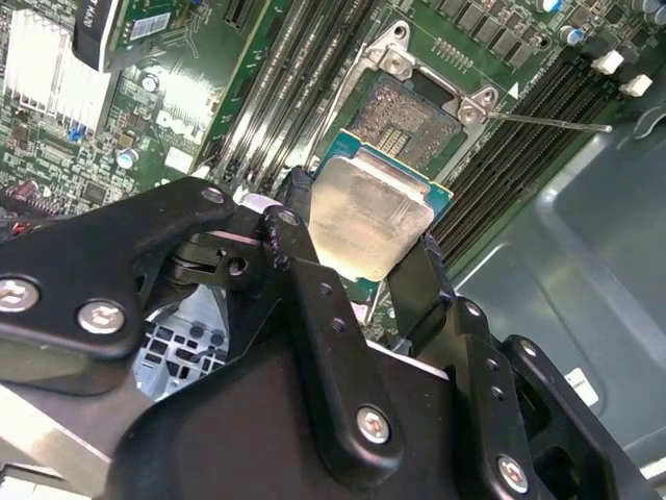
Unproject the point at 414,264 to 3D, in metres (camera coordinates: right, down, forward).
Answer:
(0.029, 0.005, 0.143)

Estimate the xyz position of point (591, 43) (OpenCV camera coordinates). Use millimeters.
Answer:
(115, -90, 180)

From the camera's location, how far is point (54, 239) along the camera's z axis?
0.069 metres

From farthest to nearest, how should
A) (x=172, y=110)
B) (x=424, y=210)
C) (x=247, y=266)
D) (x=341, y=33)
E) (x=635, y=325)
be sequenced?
(x=172, y=110) → (x=341, y=33) → (x=635, y=325) → (x=424, y=210) → (x=247, y=266)

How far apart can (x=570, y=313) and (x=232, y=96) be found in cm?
18.3

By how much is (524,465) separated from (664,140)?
190 mm

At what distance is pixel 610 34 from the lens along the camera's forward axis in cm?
18.3

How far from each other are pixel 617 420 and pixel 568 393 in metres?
0.074

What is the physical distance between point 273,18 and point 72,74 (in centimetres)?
10.3

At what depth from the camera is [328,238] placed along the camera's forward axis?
14.7cm

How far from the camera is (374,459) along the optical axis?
5.7cm

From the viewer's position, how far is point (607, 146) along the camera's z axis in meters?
0.216

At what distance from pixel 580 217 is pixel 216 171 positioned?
0.192m

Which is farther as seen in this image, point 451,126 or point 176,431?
point 451,126

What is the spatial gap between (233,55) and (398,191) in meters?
0.118

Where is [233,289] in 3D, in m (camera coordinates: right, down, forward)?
(-0.025, 0.010, 0.106)

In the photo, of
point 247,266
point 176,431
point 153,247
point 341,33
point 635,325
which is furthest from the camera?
point 341,33

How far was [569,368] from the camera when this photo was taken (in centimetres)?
17.6

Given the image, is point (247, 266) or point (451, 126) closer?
point (247, 266)

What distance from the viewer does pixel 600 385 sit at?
0.529ft

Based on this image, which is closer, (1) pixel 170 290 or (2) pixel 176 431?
(2) pixel 176 431

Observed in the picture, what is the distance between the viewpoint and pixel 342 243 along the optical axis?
0.148m

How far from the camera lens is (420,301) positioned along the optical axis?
0.130 m
